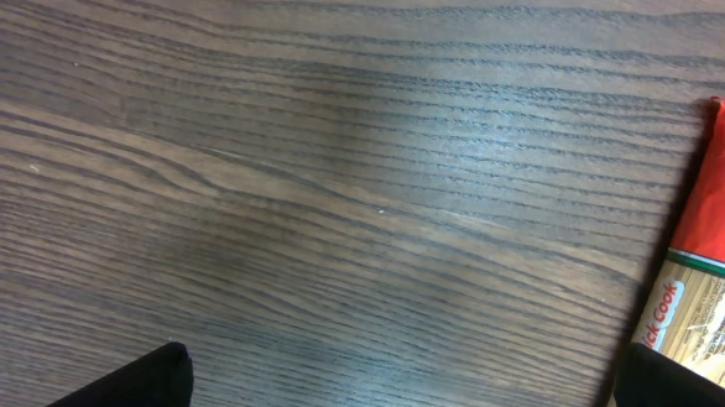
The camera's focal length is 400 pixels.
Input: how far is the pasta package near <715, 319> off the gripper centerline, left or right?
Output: right 13.4 cm
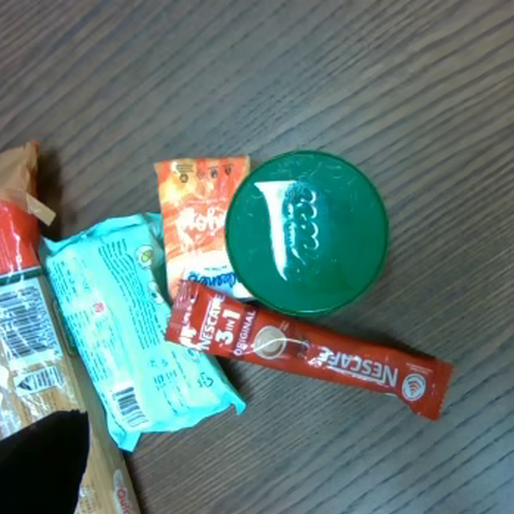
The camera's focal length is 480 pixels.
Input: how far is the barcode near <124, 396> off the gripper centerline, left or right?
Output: left 10.8 cm
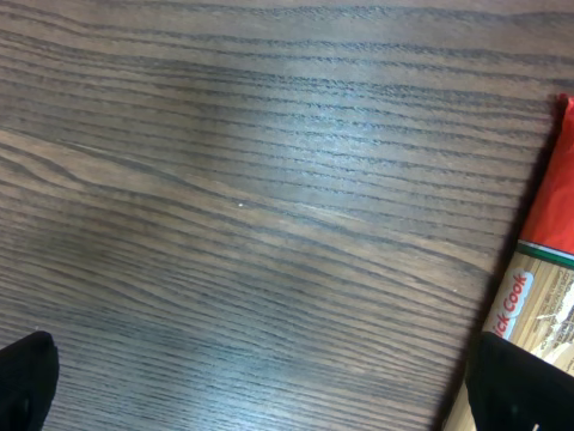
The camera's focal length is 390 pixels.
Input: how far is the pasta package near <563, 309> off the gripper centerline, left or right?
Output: right 13.4 cm
